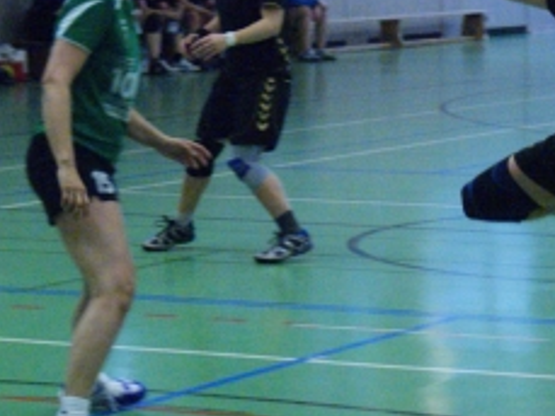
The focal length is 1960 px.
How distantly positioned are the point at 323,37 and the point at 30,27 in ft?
18.7

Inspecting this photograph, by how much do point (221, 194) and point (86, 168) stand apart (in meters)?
7.24

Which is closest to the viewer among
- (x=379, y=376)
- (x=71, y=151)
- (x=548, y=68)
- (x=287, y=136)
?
(x=71, y=151)

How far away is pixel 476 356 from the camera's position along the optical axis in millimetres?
8007

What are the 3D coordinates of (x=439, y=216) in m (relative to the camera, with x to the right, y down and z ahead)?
(1.02, 0.05, 12.37)

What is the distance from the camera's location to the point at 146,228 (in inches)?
477

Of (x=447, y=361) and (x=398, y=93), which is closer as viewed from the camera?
(x=447, y=361)

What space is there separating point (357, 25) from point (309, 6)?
110 inches

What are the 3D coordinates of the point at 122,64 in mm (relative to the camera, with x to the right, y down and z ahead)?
(-527, -490, 6665)

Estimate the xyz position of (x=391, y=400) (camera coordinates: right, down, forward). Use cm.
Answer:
(42, 70, 718)

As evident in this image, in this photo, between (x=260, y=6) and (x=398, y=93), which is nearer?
(x=260, y=6)

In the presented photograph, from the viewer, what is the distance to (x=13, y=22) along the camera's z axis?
83.9 feet

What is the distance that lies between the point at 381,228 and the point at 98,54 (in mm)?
5450

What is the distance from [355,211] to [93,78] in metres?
6.20

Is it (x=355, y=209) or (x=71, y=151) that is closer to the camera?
(x=71, y=151)

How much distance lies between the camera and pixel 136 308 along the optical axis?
367 inches

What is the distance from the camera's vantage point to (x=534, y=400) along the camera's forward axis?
7171mm

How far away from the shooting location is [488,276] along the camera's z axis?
33.0 ft

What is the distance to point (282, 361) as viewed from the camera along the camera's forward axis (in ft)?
26.1

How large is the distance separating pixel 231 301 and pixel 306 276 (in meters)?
0.80

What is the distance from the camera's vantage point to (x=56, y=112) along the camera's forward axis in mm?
6348

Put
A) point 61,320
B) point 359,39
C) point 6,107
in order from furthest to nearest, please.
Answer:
point 359,39 → point 6,107 → point 61,320

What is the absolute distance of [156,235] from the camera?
37.7 feet
